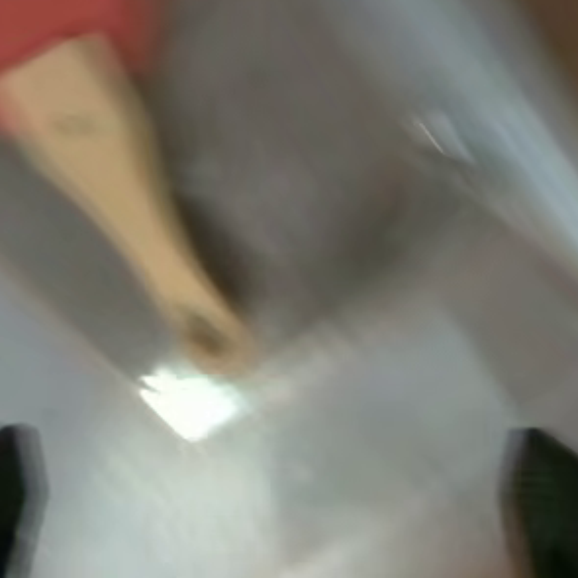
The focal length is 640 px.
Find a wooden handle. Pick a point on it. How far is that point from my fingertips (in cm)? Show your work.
Where the fingertips would meet: pixel (263, 456), depth: about 9.5 cm
Wooden handle: pixel (63, 96), depth: about 20.8 cm
Forward = object depth - fingertip depth = 20.8 - 9.5 = 11.3 cm
Right of the fingertips: about -6.6 cm
Down from the fingertips: about -7.6 cm
Straight-line distance = sqrt(forward^2 + right^2 + down^2) = sqrt(11.3^2 + (-6.6)^2 + (-7.6)^2) = 15.1 cm
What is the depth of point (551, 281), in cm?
24.8
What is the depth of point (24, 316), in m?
0.254
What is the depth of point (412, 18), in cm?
21.5
